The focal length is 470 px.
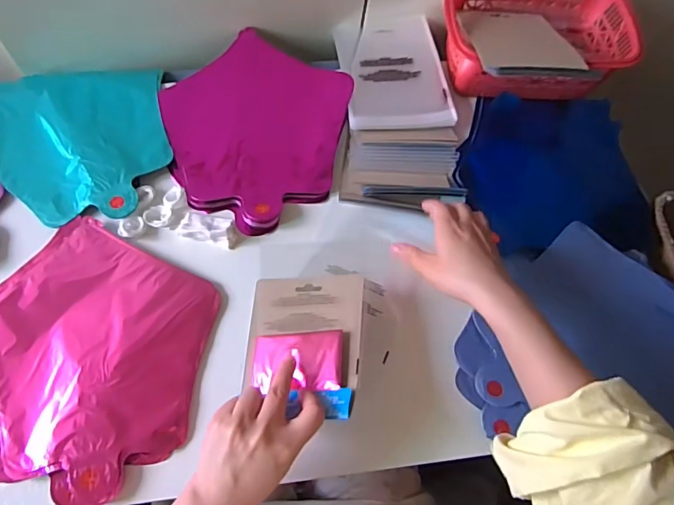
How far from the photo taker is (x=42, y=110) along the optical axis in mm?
559

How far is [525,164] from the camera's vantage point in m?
0.625

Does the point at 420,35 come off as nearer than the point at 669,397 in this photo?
No

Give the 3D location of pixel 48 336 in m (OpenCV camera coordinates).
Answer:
(-0.294, 0.085, 0.445)

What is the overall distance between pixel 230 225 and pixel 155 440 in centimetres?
23.0

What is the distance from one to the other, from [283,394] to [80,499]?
21.5 cm

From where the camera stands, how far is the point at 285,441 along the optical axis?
355 mm

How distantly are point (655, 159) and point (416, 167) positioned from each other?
3.395ft

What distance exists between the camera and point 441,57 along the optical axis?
651 mm

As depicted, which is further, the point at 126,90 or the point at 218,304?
the point at 126,90

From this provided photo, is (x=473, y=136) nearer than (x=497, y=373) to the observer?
No

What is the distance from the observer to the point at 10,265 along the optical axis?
481 mm

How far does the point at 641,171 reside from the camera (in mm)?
1336

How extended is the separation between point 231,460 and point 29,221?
362 millimetres

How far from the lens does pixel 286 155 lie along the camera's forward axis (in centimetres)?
54.9

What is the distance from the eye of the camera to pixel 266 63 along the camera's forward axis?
0.604 m

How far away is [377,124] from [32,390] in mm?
478

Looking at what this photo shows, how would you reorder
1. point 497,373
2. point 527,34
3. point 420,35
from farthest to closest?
point 420,35, point 527,34, point 497,373

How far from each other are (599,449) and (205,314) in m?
0.358

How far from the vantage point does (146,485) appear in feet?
1.333

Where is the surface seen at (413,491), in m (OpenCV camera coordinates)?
(0.096, 0.309, 0.593)

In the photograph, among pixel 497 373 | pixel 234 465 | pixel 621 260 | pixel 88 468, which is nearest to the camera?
pixel 234 465

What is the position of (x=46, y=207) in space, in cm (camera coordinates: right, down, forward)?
(-32.9, -5.1, 50.4)
